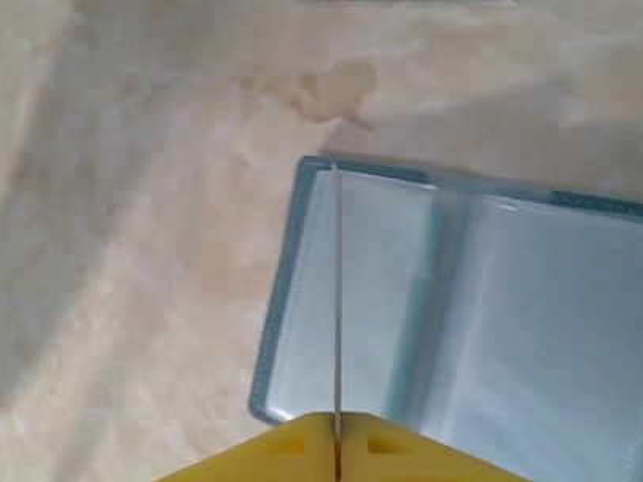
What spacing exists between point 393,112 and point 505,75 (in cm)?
4.3

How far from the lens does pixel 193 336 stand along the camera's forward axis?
0.282 m

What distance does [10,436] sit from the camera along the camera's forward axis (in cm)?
37.4

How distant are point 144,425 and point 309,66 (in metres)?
0.181

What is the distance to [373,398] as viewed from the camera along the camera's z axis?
209 mm

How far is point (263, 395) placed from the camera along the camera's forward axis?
24.4cm

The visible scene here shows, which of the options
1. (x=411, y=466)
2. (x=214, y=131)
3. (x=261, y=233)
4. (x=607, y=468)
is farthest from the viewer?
(x=214, y=131)

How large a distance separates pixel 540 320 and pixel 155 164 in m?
0.211

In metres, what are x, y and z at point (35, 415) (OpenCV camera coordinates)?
(-0.162, 0.099, 0.359)

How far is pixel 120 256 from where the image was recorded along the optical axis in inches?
12.83

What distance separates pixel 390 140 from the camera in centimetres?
22.6

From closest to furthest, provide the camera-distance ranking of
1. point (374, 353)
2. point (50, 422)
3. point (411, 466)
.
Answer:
point (411, 466)
point (374, 353)
point (50, 422)

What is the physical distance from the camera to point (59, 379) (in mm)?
347

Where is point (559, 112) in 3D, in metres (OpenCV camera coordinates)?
(0.073, -0.039, 0.188)

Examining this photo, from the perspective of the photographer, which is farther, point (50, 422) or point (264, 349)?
point (50, 422)

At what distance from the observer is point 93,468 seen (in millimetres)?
318

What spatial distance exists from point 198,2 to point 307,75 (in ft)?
0.305

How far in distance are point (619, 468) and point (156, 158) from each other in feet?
0.801

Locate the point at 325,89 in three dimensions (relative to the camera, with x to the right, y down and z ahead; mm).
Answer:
(2, -61, 249)

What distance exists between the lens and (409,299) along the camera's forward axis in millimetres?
204

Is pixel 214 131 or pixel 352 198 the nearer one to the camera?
pixel 352 198

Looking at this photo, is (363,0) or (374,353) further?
(363,0)

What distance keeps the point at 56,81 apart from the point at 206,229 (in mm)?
185
